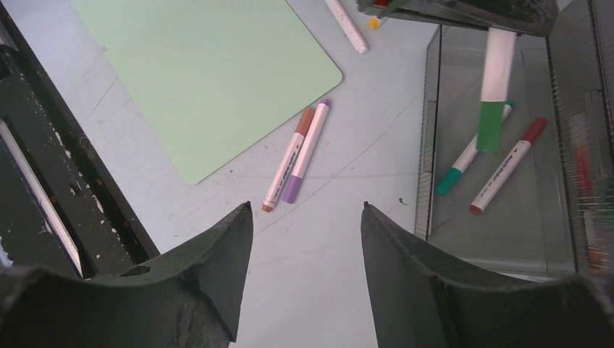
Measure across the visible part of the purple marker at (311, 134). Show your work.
Actual span ≈ 12.5 cm
Edges: (287, 202), (325, 98)
Apparent span = √((325 - 287)² + (202 - 98)²) = 111 px
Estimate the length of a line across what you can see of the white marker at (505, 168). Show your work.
Actual span ≈ 12.4 cm
Edges: (472, 213), (543, 119)
Apparent span = √((543 - 472)² + (213 - 119)²) = 118 px
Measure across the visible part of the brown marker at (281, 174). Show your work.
Actual span ≈ 12.4 cm
Edges: (266, 211), (311, 108)
Apparent span = √((311 - 266)² + (211 - 108)²) = 112 px
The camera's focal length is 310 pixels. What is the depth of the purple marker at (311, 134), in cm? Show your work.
Distance from the camera = focal length × actual span / apparent span = 310 × 12.5 / 111 = 34.9 cm
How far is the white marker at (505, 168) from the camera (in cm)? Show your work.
Distance from the camera = focal length × actual span / apparent span = 310 × 12.4 / 118 = 32.6 cm
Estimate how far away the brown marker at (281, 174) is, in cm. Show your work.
Distance from the camera = focal length × actual span / apparent span = 310 × 12.4 / 112 = 34.3 cm
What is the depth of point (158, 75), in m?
0.374
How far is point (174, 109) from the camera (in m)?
0.368
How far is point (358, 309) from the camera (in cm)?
32.8
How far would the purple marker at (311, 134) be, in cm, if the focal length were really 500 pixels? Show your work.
Distance from the camera = focal length × actual span / apparent span = 500 × 12.5 / 111 = 56.3 cm
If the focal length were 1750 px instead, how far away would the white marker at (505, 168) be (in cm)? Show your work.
Distance from the camera = focal length × actual span / apparent span = 1750 × 12.4 / 118 = 183.9 cm
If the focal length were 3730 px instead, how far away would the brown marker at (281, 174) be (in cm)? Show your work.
Distance from the camera = focal length × actual span / apparent span = 3730 × 12.4 / 112 = 413.0 cm
